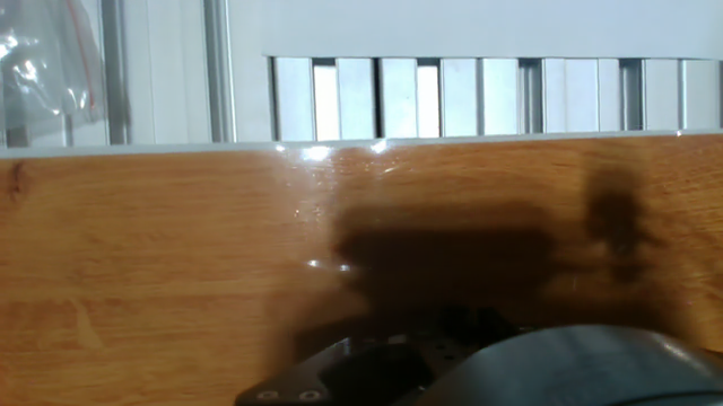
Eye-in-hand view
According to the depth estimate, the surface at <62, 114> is 22.4 centimeters from the camera.
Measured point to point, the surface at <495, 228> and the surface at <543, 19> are 9.5 centimeters apart.
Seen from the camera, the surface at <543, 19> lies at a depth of 22.8 centimeters.
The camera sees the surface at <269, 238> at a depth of 22.8 centimeters.
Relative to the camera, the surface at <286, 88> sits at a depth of 22.7 centimeters.
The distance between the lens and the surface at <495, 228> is 22.9 centimeters.
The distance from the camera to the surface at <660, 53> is 23.0 centimeters.
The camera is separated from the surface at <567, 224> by 23.0 centimeters.
